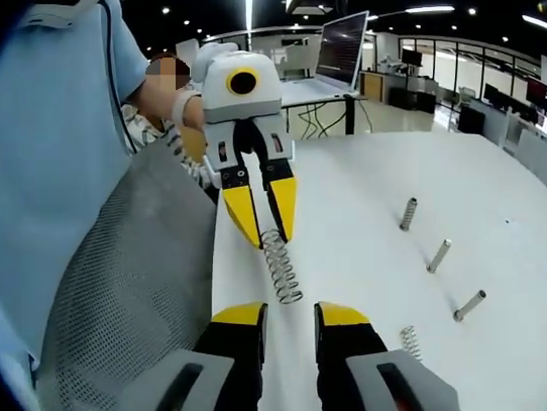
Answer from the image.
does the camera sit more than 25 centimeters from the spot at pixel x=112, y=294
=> nope
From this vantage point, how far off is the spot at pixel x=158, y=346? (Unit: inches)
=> 6.6 inches
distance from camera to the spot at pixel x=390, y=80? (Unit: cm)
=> 356.1 centimeters
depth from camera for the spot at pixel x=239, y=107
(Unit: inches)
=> 7.2 inches
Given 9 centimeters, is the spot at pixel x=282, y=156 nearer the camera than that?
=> nope
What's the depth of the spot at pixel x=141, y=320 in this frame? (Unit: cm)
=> 17.3 centimeters
